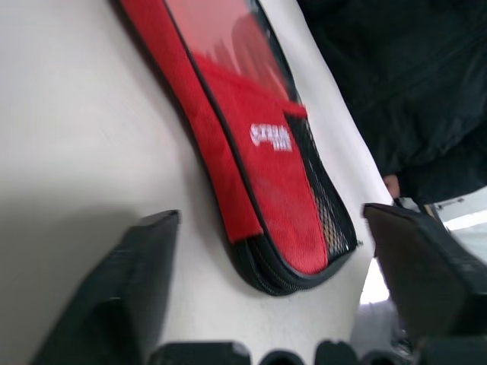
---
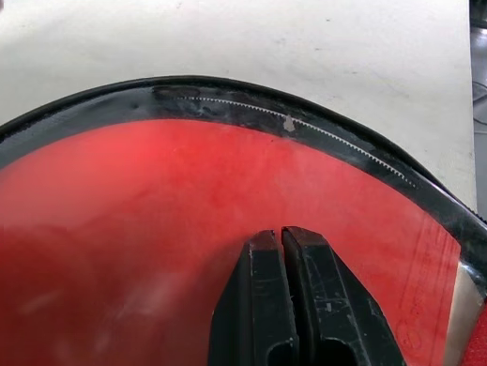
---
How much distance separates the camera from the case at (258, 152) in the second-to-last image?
Approx. 151 millimetres.
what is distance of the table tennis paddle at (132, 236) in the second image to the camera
Approx. 108 millimetres.
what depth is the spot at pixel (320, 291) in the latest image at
Approx. 69 millimetres.
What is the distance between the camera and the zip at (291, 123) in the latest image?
Approx. 143 millimetres.
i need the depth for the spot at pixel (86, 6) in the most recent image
Approx. 218 millimetres.
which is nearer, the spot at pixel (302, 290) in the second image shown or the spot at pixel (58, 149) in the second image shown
The spot at pixel (302, 290) in the second image shown.
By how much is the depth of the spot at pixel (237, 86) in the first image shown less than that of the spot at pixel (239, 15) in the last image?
63 millimetres.
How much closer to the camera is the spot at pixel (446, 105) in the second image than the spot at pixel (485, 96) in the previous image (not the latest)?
407 millimetres.
